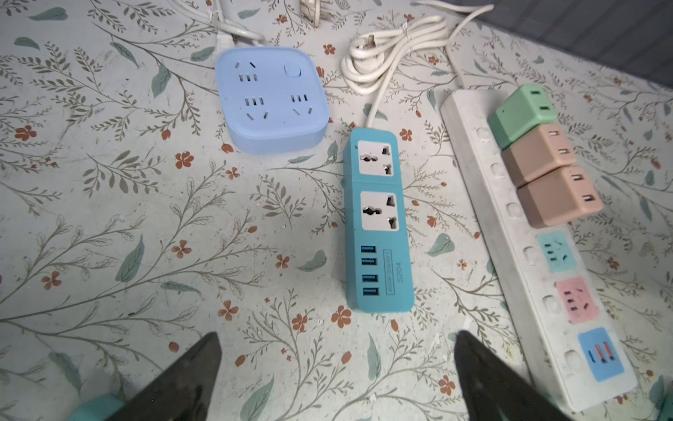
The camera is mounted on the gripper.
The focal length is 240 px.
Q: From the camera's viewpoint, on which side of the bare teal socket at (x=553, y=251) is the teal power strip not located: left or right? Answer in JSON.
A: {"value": "right"}
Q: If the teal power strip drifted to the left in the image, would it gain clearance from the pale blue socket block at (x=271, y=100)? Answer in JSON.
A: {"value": "no"}
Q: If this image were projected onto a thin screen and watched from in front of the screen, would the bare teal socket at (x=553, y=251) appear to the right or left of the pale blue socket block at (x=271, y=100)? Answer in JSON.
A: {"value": "right"}
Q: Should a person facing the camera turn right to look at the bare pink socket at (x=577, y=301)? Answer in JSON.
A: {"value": "no"}
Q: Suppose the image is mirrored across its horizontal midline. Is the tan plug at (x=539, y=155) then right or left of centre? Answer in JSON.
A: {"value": "right"}
